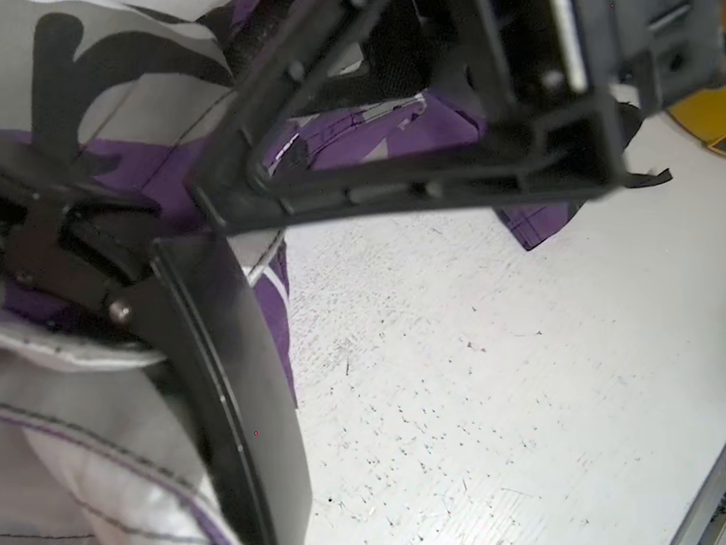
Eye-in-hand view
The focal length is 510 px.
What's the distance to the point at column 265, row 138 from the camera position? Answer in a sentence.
It's 0.101 meters away.

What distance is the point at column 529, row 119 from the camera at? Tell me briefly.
Approximately 0.099 meters.

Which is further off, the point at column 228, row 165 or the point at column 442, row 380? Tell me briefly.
the point at column 442, row 380

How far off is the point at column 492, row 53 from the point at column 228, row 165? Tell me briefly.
Around 0.051 meters.

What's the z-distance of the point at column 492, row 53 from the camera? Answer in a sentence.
The point at column 492, row 53 sits about 0.097 meters away.

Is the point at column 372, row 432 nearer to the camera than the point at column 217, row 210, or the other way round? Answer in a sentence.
The point at column 217, row 210 is nearer the lens.

